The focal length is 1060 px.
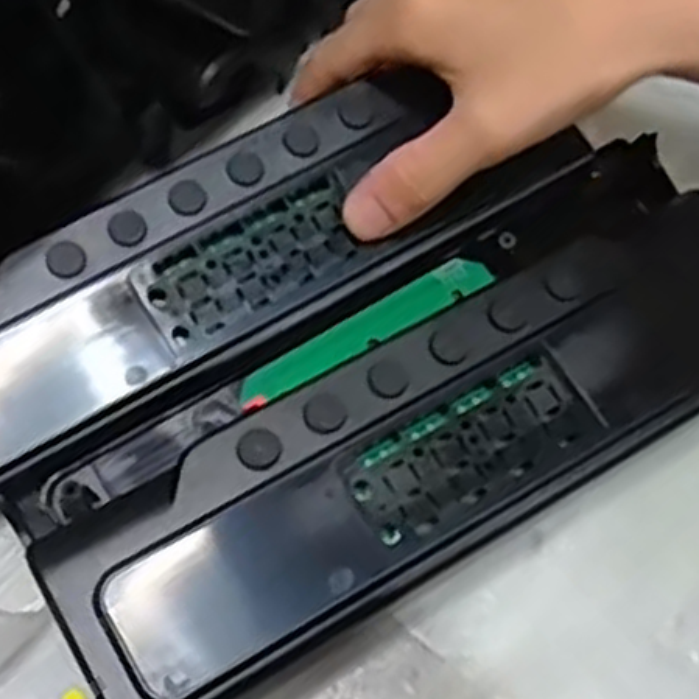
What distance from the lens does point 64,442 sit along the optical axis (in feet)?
1.06

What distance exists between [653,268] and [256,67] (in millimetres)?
161

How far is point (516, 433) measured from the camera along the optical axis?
31.1 cm

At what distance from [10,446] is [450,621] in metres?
0.14

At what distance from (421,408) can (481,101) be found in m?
0.09

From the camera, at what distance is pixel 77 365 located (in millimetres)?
326

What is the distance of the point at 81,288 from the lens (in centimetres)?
33.2

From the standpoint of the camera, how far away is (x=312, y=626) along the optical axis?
28.2 centimetres

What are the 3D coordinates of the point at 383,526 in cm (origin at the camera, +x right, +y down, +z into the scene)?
(0.9, 4.9, 29.3)

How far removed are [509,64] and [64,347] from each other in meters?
0.16

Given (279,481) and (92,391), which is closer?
(279,481)

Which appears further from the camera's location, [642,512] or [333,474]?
[642,512]

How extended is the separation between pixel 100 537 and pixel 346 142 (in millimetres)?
156

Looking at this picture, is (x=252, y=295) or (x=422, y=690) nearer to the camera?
(x=422, y=690)

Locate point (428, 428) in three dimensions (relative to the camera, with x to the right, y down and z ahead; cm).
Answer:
(2.3, 2.3, 30.9)

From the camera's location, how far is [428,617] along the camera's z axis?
316 millimetres

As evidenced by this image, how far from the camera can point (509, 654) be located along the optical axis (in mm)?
309

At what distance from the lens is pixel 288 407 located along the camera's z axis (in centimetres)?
30.5

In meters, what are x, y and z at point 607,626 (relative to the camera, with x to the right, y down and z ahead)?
(0.076, 0.081, 0.312)

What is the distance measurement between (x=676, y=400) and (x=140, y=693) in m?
0.18

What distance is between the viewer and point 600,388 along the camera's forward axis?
318mm
